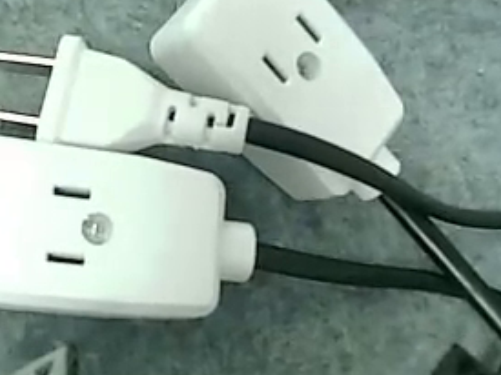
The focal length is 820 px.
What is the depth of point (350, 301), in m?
0.18
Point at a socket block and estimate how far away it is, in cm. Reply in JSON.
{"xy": [88, 228], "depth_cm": 14.9}
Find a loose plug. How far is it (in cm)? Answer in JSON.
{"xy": [88, 95], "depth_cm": 15.7}
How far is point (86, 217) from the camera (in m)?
0.15
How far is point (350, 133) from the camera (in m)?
0.17
